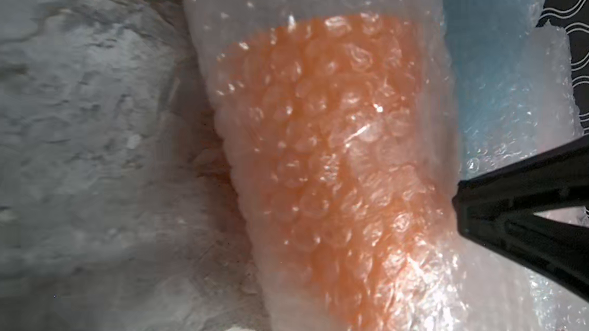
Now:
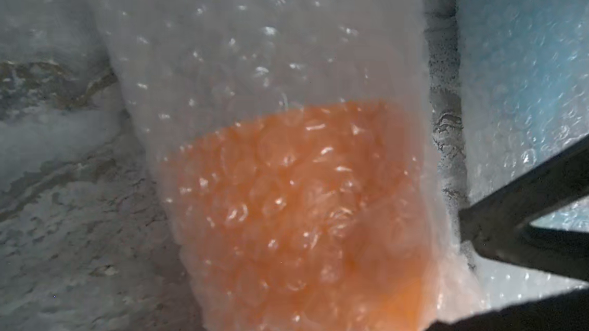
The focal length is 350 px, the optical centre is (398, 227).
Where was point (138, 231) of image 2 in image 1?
[53, 163]
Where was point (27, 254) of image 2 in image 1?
out of view
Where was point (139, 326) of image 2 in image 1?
[43, 290]
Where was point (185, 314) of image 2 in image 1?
[111, 280]
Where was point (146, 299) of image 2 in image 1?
[58, 255]
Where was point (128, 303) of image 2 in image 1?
[29, 257]
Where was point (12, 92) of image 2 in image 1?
out of view
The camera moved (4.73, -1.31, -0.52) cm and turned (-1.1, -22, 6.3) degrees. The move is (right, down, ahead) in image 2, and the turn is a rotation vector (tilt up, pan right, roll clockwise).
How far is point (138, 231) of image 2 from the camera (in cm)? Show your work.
Same point in image 1: (53, 163)
Lens distortion: small
Without the rotation = (53, 163) rotated by (1.1, 22, -6.3) degrees = (248, 195)
Shift in x = 248 − 138 = 110 px
Pixels from centre = 248 − 398 = -150 px
Depth = (focal length × move right − pixels from centre × move ahead) ÷ shift = (350 × 4.73 − (-150) × (-0.52)) ÷ 110 = (1655.5 − 78) ÷ 110 = 1577.5 ÷ 110 = 14.3 cm
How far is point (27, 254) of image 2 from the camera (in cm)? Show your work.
Same point in image 1: out of view, so can't triangulate
Depth ≈ 12.6 cm
